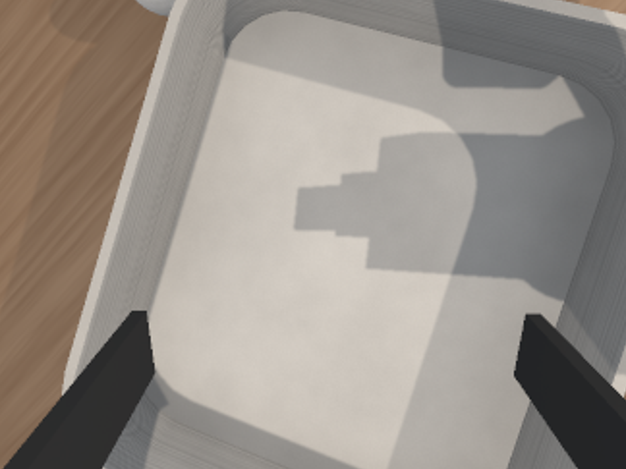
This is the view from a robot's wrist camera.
<question>Give me the range from the camera to the tray at pixel (385, 255). Roughly is fine.</question>
<answer>Its depth is about 19 cm.</answer>
<question>What's the camera's distance to pixel (414, 286)? Roughly is fine.</question>
<answer>Pixel (414, 286) sits about 19 cm away.</answer>
<question>Camera distance of pixel (254, 388)? Roughly is fine.</question>
<answer>20 cm or so.</answer>
<question>How far is pixel (426, 276) from where the picture was taken? Roughly is fine.</question>
<answer>Estimated at 19 cm.</answer>
<question>Distance, pixel (111, 280) to the tray at pixel (385, 255)? Roughly is fine.</question>
<answer>They're about 12 cm apart.</answer>
<question>Compute the depth of pixel (174, 415) in camera coordinates. Roughly is fine.</question>
<answer>That's 21 cm.</answer>
<question>depth of pixel (14, 43) relative to pixel (111, 280), how much more
Roughly is fine.</question>
<answer>5 cm, approximately.</answer>
